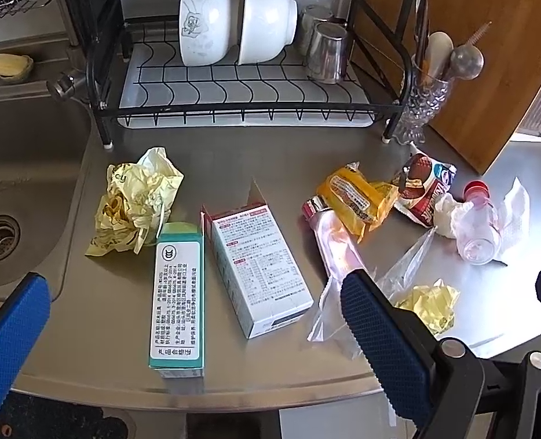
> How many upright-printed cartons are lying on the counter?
There are two cartons lying on the counter.
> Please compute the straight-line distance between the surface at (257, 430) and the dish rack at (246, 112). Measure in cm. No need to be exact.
Close to 79 cm.
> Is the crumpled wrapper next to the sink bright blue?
No, the crumpled wrapper next to the sink is pale yellow.
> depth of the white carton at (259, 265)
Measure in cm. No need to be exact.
Approximately 32 cm.
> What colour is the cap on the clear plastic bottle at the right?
Red
